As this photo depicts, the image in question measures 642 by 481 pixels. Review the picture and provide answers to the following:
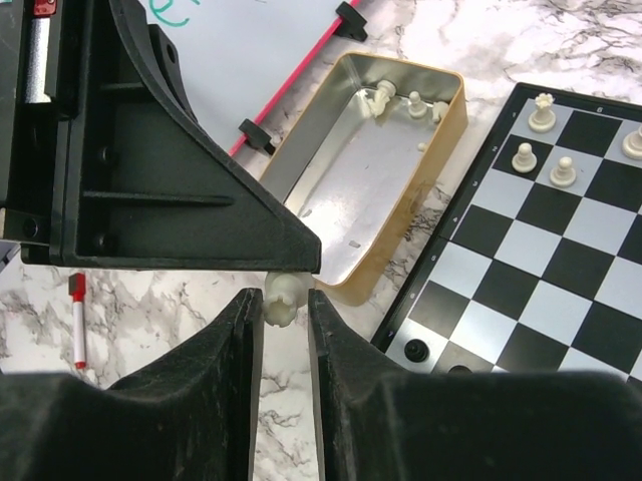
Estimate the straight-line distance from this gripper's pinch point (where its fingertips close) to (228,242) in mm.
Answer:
27

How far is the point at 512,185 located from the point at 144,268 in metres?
0.27

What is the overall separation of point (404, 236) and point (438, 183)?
5.2cm

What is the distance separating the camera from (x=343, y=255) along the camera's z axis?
1.191 feet

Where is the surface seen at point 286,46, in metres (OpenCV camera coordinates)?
(-0.034, -0.189, 0.424)

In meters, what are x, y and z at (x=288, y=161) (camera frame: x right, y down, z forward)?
(-0.029, -0.070, 0.387)

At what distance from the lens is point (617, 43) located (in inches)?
13.75

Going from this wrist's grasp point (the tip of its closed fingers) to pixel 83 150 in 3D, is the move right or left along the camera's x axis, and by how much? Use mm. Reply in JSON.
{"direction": "left", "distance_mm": 65}

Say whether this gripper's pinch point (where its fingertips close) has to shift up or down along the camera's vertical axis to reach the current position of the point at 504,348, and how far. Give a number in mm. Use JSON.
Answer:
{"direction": "down", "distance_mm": 49}

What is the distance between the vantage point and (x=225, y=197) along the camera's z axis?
0.15m

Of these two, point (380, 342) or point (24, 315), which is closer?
point (380, 342)

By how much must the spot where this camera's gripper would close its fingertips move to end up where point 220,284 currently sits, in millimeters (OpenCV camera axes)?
(-81, 21, 252)

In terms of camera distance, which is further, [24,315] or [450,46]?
[24,315]

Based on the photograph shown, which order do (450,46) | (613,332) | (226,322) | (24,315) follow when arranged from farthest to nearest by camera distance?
(24,315) → (450,46) → (613,332) → (226,322)

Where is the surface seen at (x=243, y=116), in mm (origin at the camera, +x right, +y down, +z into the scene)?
(-76, -121, 423)

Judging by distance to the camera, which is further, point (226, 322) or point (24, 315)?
point (24, 315)

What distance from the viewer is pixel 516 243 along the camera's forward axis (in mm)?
305

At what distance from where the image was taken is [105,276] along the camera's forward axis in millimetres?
459

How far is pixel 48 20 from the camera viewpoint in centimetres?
13.5

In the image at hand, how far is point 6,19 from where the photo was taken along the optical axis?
13.2 centimetres

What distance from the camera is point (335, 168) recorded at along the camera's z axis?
0.40 metres

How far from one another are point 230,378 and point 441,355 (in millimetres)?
237

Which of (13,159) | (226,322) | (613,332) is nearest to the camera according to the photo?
(226,322)

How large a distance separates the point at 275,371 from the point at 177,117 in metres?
0.25

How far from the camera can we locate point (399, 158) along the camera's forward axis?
0.38m

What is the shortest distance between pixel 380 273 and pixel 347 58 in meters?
0.19

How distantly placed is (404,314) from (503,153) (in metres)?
0.14
